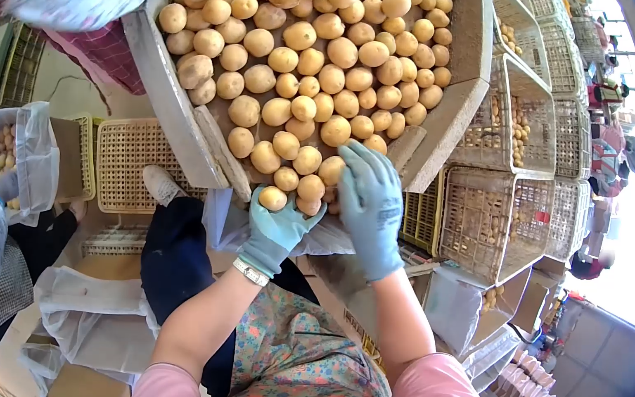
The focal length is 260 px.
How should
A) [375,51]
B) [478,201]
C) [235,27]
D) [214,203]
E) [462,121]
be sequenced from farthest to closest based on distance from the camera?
[478,201] > [214,203] > [462,121] > [375,51] > [235,27]

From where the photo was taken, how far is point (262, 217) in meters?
0.42

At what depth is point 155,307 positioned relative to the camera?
365mm

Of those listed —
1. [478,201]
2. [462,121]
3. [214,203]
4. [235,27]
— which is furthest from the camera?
[478,201]

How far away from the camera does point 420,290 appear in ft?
2.78

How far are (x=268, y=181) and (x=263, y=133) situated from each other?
0.09 metres

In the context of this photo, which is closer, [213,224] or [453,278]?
[213,224]

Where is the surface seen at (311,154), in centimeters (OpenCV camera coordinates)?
(-1.0, -7.1, 41.3)

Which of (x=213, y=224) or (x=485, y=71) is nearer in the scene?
(x=485, y=71)

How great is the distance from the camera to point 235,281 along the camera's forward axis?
0.37m

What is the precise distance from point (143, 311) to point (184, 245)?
27.1cm

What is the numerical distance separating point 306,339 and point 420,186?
16.50 inches

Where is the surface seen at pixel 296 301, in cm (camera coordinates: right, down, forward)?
(-6.3, 33.4, 78.5)

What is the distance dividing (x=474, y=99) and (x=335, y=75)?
263 mm

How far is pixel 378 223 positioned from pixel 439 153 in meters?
0.18

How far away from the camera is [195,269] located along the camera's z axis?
40.7 cm

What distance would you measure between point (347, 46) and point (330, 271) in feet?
2.75

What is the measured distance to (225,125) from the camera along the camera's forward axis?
37.3 cm

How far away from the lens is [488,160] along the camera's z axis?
0.65 metres

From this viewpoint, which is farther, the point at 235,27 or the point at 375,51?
the point at 375,51

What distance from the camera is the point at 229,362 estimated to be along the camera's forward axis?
393mm

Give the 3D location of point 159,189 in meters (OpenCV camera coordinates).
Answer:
(-0.538, -0.032, 0.757)

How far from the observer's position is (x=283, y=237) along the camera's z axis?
42.9cm
